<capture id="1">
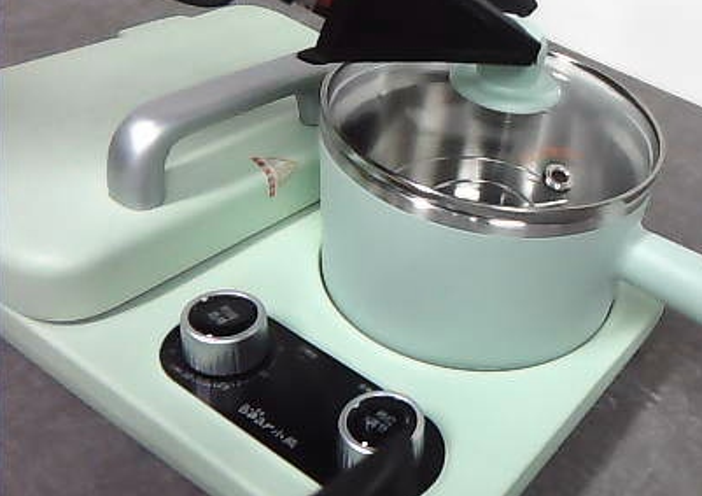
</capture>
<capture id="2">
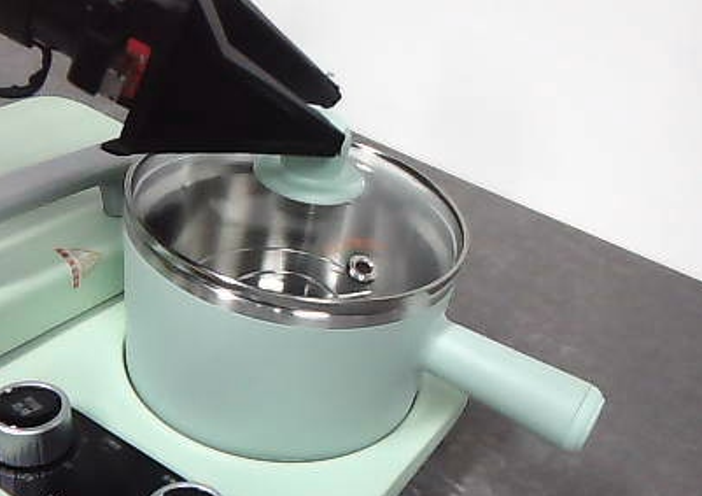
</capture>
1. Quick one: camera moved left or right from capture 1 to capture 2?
right
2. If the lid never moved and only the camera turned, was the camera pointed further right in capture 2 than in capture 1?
yes
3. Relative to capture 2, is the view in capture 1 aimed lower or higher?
lower
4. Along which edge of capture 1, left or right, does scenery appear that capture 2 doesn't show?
left
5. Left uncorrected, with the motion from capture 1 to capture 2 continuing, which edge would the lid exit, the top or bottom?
bottom
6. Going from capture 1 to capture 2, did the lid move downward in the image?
yes
